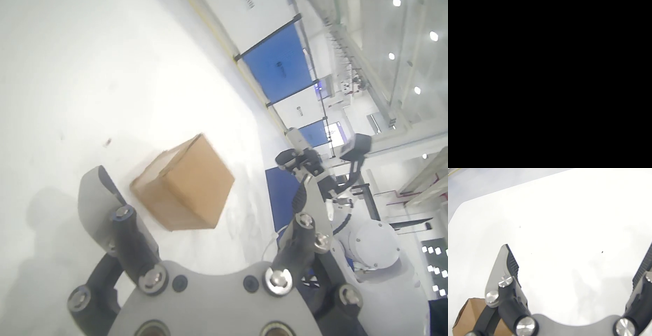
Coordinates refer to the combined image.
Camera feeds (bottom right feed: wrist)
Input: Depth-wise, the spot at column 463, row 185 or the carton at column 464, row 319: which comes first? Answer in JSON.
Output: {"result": "carton at column 464, row 319"}
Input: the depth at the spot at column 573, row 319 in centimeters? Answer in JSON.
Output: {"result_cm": 23.5}
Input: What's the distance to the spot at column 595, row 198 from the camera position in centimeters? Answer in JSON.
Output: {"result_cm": 28.9}
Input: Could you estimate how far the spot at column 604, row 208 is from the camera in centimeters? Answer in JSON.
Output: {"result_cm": 26.8}
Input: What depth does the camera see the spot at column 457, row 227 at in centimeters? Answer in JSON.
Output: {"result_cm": 64.0}
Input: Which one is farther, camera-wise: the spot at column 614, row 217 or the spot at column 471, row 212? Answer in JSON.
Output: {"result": "spot at column 471, row 212"}
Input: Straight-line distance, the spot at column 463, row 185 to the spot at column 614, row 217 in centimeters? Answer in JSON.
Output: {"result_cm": 392.4}
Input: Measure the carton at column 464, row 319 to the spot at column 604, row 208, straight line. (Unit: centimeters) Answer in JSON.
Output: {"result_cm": 33.3}
